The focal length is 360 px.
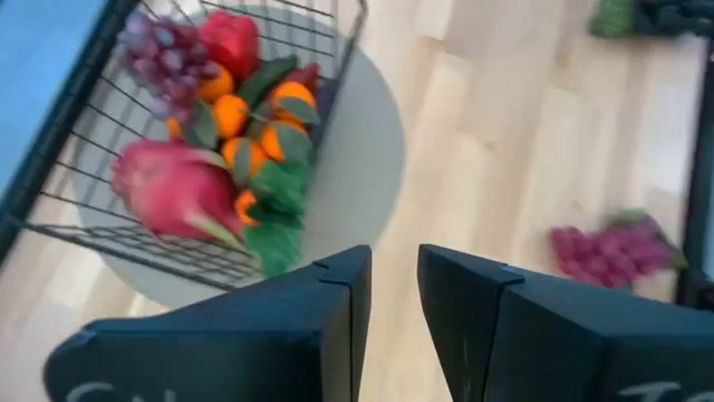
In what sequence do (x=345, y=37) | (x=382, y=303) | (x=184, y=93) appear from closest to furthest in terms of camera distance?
(x=184, y=93), (x=382, y=303), (x=345, y=37)

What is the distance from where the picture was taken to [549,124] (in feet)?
1.46

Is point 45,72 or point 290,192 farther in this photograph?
point 45,72

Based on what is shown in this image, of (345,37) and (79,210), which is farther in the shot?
(345,37)

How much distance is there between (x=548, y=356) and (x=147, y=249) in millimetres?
426

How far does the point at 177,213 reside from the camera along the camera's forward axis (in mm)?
320

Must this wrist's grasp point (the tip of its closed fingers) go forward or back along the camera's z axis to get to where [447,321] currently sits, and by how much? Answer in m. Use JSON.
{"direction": "back", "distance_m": 0.025}

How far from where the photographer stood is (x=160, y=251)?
39.3 centimetres

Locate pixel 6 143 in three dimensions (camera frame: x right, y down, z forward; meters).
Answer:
(-0.398, -0.068, 0.402)

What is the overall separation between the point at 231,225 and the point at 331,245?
4.32 inches

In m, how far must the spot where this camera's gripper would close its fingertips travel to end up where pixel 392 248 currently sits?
0.30

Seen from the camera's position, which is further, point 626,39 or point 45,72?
point 626,39

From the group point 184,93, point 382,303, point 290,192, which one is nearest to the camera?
point 290,192

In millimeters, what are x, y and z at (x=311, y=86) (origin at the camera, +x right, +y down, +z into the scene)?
(-56, -136, 416)

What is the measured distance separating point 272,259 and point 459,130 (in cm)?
30.5

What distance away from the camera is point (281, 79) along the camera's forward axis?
41.3cm

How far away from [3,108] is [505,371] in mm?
576

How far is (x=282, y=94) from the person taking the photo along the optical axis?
355 millimetres

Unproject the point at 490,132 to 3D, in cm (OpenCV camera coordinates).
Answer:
(15.9, -8.8, 44.1)

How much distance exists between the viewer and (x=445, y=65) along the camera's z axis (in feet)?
1.51

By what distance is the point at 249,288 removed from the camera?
0.06 m

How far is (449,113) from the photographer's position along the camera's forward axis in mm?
445

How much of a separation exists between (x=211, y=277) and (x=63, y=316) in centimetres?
15.6

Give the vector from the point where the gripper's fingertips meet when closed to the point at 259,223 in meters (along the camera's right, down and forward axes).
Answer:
(-0.076, -0.006, 0.126)

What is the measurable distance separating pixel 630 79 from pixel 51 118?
2.319 ft

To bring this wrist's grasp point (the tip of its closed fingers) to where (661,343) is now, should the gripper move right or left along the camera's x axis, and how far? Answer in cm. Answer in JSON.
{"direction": "right", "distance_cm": 2.0}

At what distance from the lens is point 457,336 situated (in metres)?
0.08
